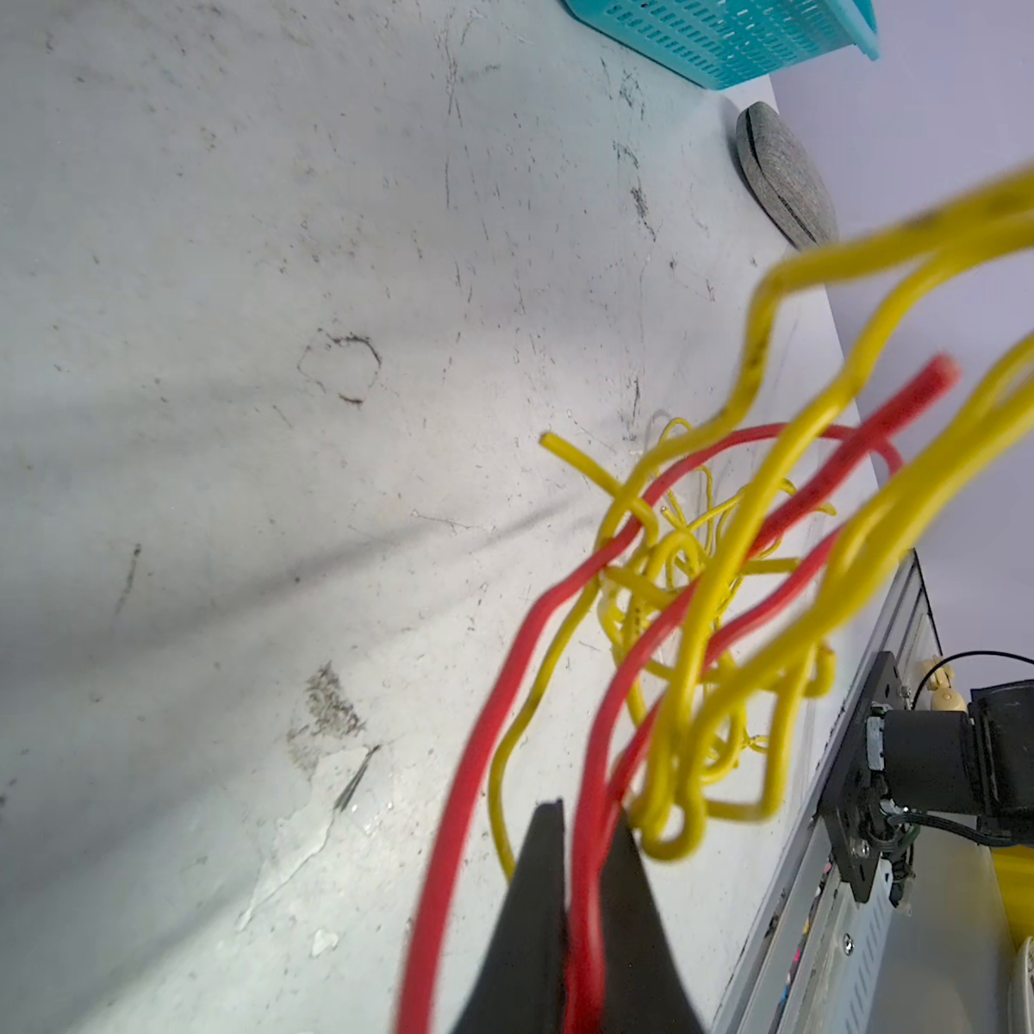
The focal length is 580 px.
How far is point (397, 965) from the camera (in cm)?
14.4
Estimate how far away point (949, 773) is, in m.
0.373
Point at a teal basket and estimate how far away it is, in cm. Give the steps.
Position in the image: (719, 40)
Edge pixels: (624, 44), (877, 44)
Size in pixels = 877 − 624 = 253 px
True size ≈ 15.3 cm
Distance = focal length × true size / size in pixels = 580 × 15.3 / 253 = 35.1 cm
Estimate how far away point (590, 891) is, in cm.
7.2
